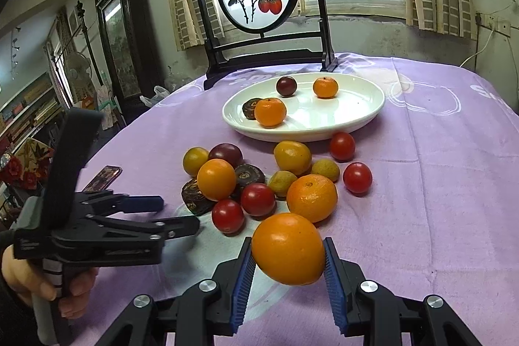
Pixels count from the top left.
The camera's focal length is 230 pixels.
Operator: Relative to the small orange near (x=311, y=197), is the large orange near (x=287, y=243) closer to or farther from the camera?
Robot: closer
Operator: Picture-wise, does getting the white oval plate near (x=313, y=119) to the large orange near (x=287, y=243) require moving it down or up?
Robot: down
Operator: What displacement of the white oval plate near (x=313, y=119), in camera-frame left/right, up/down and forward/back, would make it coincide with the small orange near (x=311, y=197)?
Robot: 19mm left, 109mm down, 147mm back
